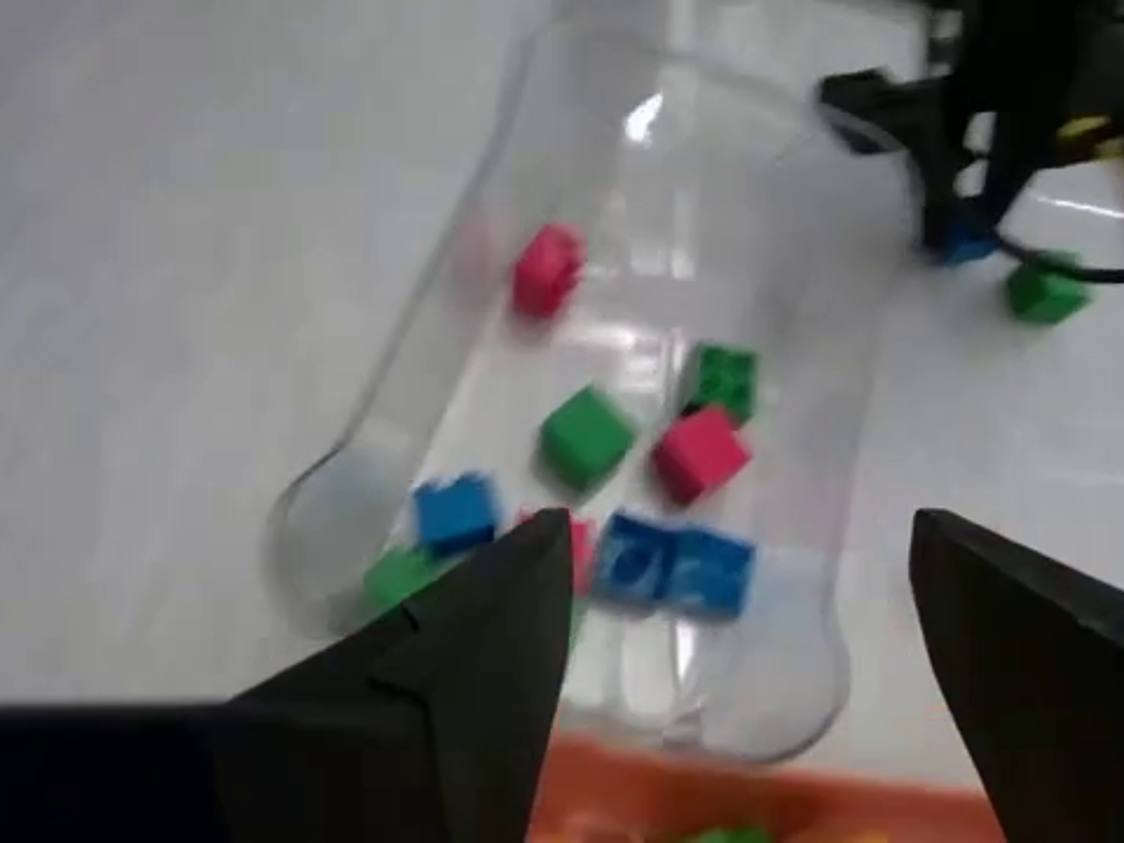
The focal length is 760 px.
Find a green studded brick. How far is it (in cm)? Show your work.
Pixel: (722, 366)
Opposite edges: (685, 374), (755, 390)
Apparent size = √((755 - 685)² + (390 - 374)²) = 72 px
Physical size ≈ 3.4 cm
Distance = focal length × physical size / apparent size = 760 × 3.4 / 72 = 35.9 cm
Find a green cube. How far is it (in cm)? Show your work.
Pixel: (586, 436)
Opposite edges: (553, 471), (616, 408)
Apparent size = √((616 - 553)² + (471 - 408)²) = 89 px
Physical size ≈ 3.8 cm
Distance = focal length × physical size / apparent size = 760 × 3.8 / 89 = 32.4 cm
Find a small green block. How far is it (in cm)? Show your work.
Pixel: (399, 560)
Opposite edges: (369, 593), (427, 554)
Apparent size = √((427 - 369)² + (593 - 554)²) = 70 px
Physical size ≈ 2.4 cm
Distance = focal length × physical size / apparent size = 760 × 2.4 / 70 = 26.1 cm
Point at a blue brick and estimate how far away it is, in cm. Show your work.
Pixel: (457, 518)
Opposite edges: (417, 525), (494, 507)
Apparent size = √((494 - 417)² + (525 - 507)²) = 79 px
Physical size ≈ 2.9 cm
Distance = focal length × physical size / apparent size = 760 × 2.9 / 79 = 27.9 cm
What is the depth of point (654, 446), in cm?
33.5
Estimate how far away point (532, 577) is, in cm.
8.3
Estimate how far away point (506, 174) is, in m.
0.393
